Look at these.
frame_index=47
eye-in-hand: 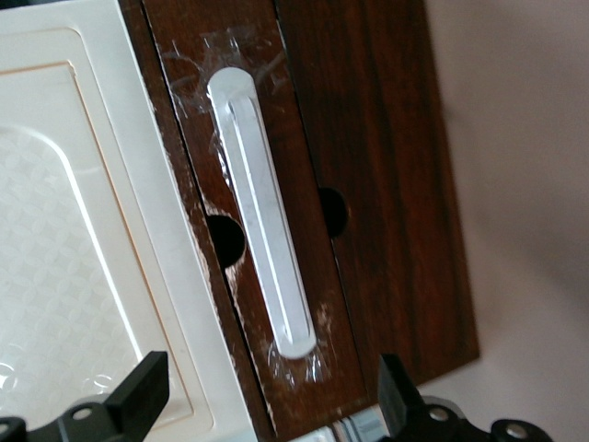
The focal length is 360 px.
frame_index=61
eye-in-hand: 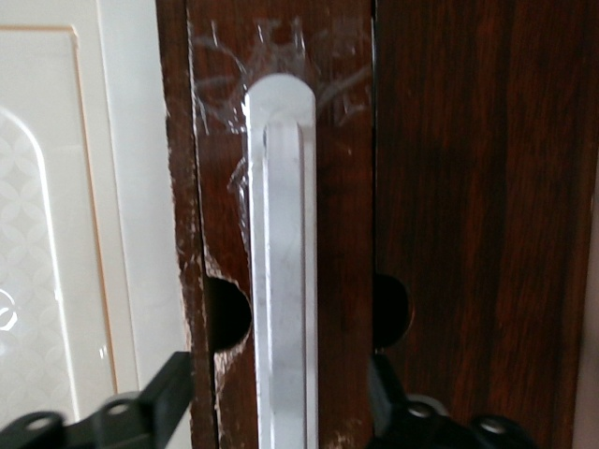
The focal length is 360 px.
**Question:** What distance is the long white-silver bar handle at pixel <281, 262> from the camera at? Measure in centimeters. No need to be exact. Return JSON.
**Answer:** {"result_cm": 16}

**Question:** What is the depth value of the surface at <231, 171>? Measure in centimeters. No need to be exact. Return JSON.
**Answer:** {"result_cm": 17}

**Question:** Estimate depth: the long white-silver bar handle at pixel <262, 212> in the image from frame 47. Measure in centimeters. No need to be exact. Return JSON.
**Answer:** {"result_cm": 24}

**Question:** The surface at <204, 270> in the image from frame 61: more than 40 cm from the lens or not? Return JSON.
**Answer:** {"result": false}

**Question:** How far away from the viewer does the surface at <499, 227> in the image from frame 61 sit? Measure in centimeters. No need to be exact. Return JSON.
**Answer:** {"result_cm": 18}

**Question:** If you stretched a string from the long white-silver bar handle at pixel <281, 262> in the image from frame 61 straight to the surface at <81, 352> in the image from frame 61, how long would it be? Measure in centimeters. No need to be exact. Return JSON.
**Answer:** {"result_cm": 12}

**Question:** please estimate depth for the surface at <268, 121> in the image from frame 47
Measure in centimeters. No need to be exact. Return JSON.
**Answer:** {"result_cm": 25}

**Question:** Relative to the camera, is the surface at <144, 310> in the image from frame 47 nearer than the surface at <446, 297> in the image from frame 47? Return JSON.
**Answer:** {"result": true}

